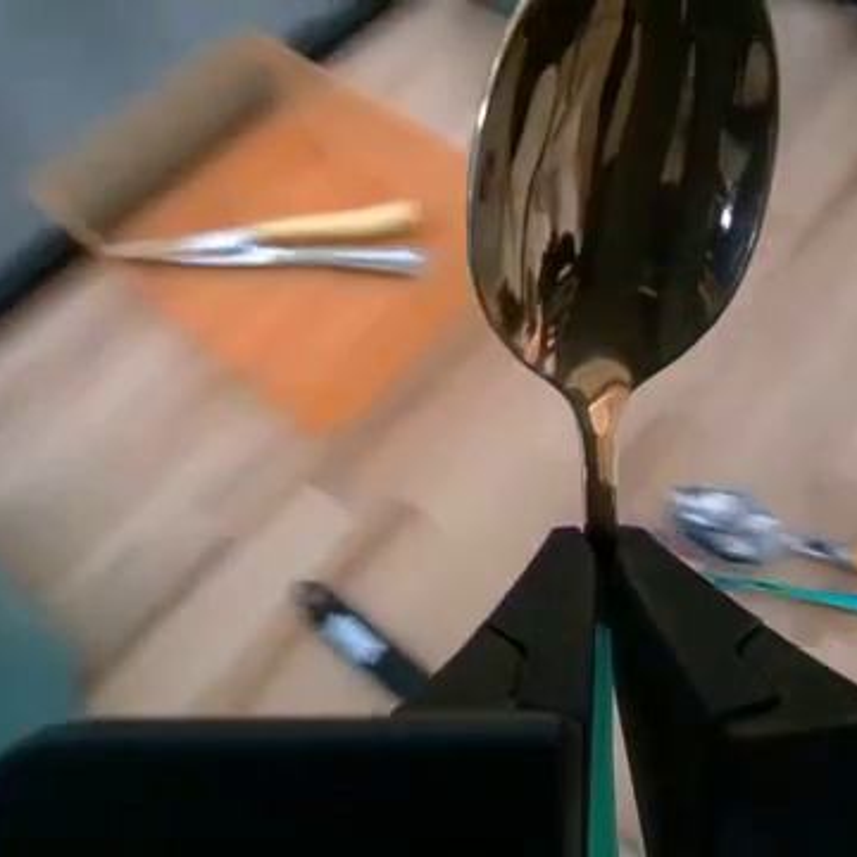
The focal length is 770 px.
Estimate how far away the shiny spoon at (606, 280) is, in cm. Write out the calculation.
Physical size: about 3.6 cm
Endpoints: (474, 280), (739, 280)
Size in the image = 739 - 474 = 265 px
Depth = focal length * physical size / size in the image = 770 * 3.6 / 265 = 10.5 cm
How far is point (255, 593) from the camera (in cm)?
41.5
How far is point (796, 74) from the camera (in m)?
0.571
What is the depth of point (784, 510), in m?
0.420
